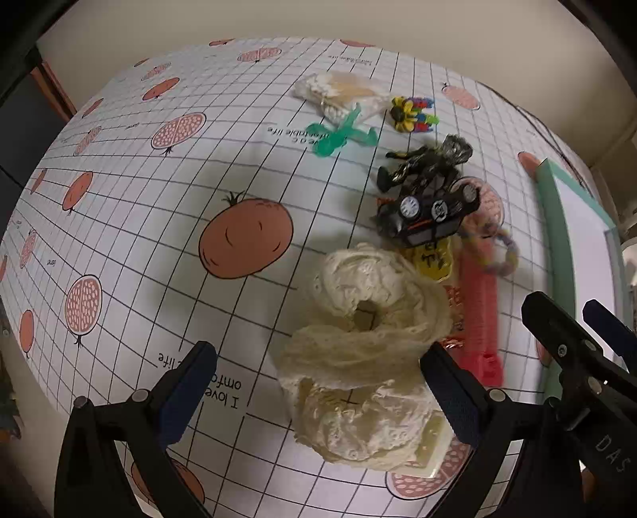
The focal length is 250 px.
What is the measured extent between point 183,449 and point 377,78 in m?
0.527

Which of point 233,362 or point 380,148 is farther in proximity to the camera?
point 380,148

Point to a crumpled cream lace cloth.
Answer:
[358, 351]

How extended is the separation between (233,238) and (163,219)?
9.7cm

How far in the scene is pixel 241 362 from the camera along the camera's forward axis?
17.5 centimetres

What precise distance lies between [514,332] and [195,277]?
29.0 cm

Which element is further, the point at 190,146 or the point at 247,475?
the point at 190,146

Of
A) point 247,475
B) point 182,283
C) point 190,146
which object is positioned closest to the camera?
point 247,475

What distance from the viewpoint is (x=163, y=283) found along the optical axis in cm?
19.8

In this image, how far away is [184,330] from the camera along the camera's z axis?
183 mm

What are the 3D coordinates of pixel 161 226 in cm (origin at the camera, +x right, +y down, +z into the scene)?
(-16.5, -4.9, 22.0)

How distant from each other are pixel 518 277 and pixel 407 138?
19.2cm

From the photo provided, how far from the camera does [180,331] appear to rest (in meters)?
0.183

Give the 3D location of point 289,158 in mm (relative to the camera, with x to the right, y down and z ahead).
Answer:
(-29, -120, 238)

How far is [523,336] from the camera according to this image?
0.529ft

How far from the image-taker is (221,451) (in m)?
0.151

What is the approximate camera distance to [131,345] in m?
0.176

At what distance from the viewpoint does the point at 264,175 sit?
23.3cm
